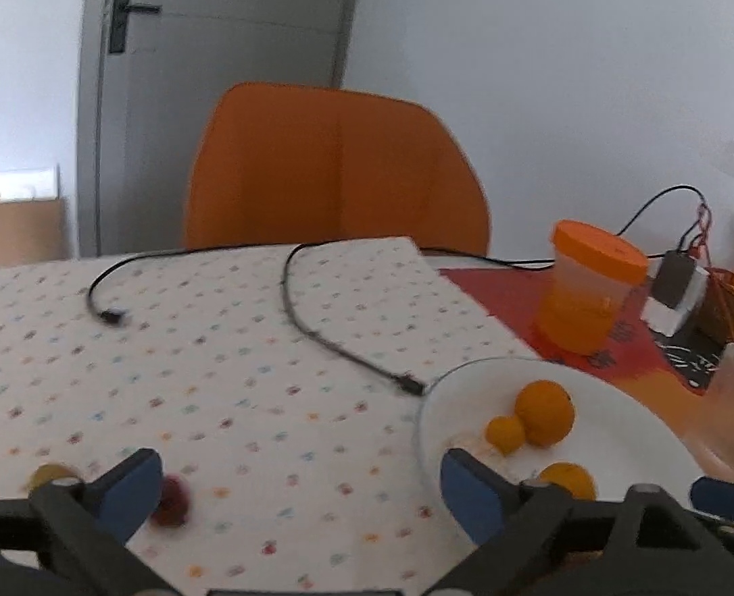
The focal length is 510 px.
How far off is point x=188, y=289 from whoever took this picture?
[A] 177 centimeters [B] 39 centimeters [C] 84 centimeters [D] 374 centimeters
[B] 39 centimeters
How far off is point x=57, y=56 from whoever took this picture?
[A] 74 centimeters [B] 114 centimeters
[B] 114 centimeters
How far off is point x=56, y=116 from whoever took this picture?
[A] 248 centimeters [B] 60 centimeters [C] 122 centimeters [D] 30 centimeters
[C] 122 centimeters
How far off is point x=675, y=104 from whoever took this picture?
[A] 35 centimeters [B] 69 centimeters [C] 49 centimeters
[B] 69 centimeters
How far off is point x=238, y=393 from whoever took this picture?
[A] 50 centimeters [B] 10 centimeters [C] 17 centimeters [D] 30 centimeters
[D] 30 centimeters
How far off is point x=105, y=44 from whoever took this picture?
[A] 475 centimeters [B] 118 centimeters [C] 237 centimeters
[B] 118 centimeters
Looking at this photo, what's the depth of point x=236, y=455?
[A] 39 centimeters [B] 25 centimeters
[B] 25 centimeters
